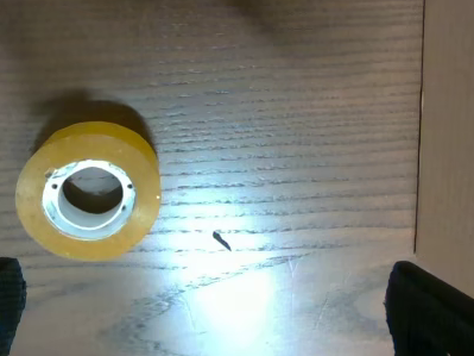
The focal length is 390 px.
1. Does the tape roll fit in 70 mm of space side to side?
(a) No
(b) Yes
b
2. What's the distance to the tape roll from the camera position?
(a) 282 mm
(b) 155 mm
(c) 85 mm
b
